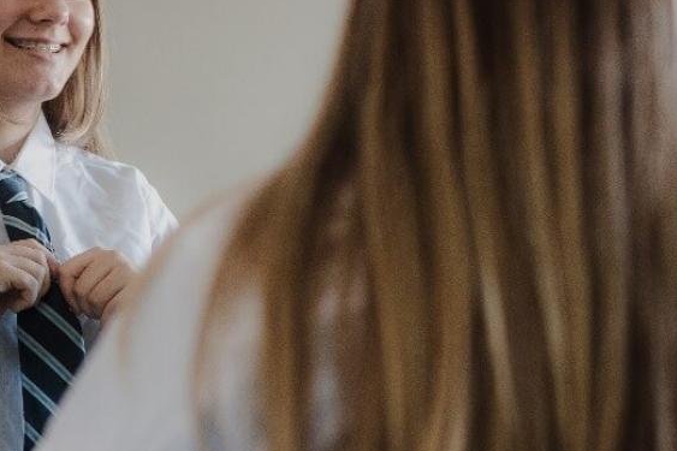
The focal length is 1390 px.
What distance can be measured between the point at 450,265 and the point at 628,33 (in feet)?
0.45

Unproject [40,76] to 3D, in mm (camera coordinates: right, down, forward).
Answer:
(-265, -132, 1249)

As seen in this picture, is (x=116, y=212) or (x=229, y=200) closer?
(x=229, y=200)

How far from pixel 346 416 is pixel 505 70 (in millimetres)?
173

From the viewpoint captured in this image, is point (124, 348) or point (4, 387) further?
point (4, 387)

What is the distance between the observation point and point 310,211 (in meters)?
0.62

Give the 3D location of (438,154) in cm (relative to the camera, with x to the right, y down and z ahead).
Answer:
(4, -3, 62)

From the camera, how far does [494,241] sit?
2.01ft

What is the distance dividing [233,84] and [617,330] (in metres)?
0.73

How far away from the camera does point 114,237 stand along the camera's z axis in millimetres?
1263

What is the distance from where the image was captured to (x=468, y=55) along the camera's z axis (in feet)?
2.05

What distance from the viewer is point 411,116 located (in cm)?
64

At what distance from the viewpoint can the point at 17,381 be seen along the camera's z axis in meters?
1.23

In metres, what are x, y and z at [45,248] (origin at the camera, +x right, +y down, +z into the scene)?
(-0.26, 0.02, 1.25)

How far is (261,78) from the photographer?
1293 mm

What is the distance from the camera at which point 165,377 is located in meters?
0.64

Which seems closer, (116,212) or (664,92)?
(664,92)

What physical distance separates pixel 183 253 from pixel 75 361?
0.62m

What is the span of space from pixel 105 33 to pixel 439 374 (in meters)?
0.73

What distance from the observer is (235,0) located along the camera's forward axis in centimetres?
129

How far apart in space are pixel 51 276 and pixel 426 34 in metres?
0.70
